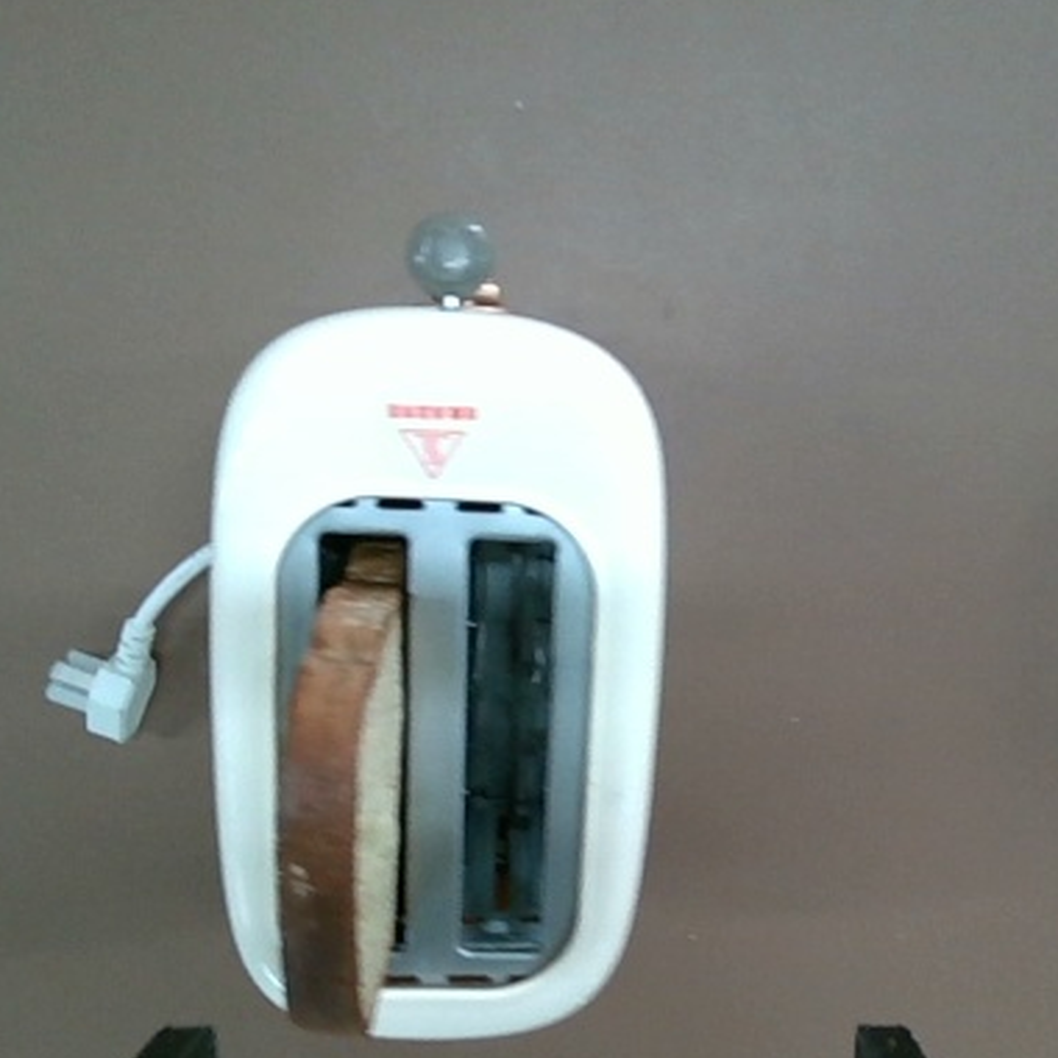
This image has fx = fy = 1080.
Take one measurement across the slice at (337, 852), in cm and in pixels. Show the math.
Real span ≈ 12.5 cm
Endpoints: (332, 1028), (347, 569)
Span in the image = √((347 − 332)² + (1028 − 569)²) = 459 px
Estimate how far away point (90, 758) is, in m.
0.469
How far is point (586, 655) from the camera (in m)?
0.313
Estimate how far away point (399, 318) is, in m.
0.292
